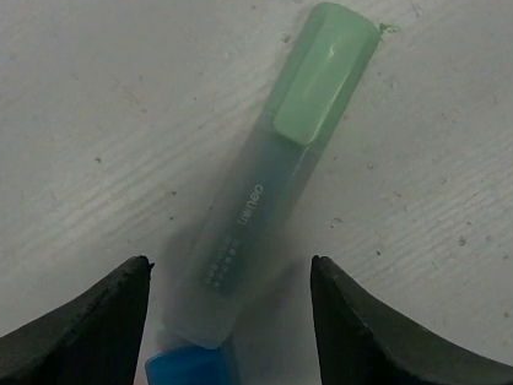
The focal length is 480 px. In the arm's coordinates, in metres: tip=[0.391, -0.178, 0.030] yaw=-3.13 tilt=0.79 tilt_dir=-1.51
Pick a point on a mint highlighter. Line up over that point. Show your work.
Mint highlighter: at (237, 236)
Where the gripper would land: (240, 253)
Error right in the picture ≈ -0.001 m
Error up in the picture ≈ 0.006 m
Picture right, in the arm's axes = (cos(yaw), sin(yaw)) = (cos(-3.13), sin(-3.13)) = (-1.000, -0.012)
Picture up, in the arm's axes = (-sin(yaw), cos(yaw)) = (0.012, -1.000)
Move = error right × picture right + error up × picture up = -0.001 × (-1.000, -0.012) + 0.006 × (0.012, -1.000) = (0.001, -0.006) m
New position = tip + move = (0.391, -0.178) + (0.001, -0.006) = (0.392, -0.184) m
Length of the move = √(0.001² + (-0.006)²) = 0.006 m
Already lined up (within 0.02 m)? 0.006 < 0.02, so yes
